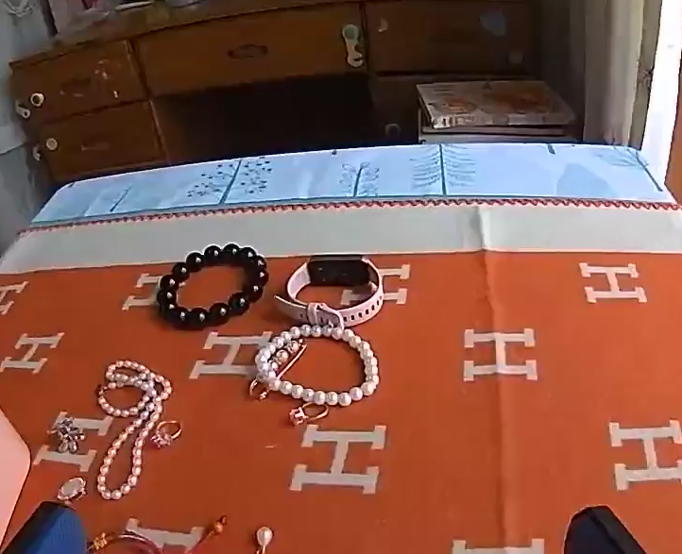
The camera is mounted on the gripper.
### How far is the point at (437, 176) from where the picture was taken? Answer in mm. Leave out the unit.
544

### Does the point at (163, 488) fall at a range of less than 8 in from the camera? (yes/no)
No

